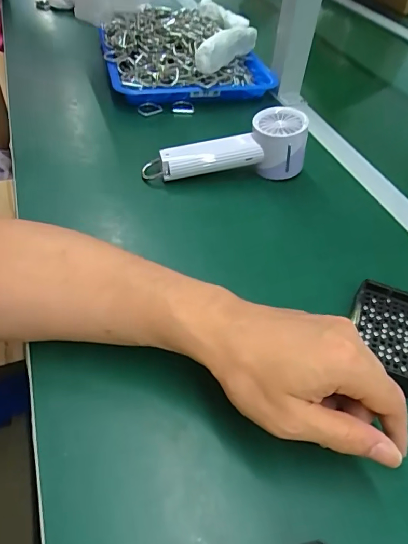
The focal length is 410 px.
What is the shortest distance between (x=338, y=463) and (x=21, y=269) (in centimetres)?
25.4

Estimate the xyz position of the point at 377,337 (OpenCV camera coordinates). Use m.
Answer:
(0.141, 0.053, 0.332)

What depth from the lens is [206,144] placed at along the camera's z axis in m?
0.48

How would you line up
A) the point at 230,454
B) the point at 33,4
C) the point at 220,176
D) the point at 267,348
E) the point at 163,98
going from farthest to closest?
the point at 33,4 → the point at 163,98 → the point at 220,176 → the point at 230,454 → the point at 267,348

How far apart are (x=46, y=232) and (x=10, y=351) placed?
0.19 metres

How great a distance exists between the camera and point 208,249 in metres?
0.53

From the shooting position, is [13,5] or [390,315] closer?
[390,315]

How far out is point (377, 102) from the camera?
115.6 cm

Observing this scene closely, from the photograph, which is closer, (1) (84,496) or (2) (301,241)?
(1) (84,496)

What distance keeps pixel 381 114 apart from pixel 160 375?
1087 millimetres

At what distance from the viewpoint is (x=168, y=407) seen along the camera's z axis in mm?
287

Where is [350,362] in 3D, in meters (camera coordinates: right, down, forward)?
(0.082, 0.051, 0.230)

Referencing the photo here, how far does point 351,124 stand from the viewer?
1278mm

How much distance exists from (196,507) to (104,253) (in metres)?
0.18

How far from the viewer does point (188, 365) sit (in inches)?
11.79

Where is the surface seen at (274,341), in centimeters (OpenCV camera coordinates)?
(4.2, 4.1, 24.5)

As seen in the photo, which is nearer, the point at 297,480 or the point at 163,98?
the point at 297,480

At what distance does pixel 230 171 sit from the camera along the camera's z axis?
482mm

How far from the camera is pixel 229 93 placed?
23.89 inches

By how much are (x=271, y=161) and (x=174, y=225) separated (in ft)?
0.46

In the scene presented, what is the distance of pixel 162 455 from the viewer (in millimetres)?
269

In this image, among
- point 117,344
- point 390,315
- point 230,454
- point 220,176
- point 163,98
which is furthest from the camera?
point 163,98

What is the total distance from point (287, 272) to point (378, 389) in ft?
1.01
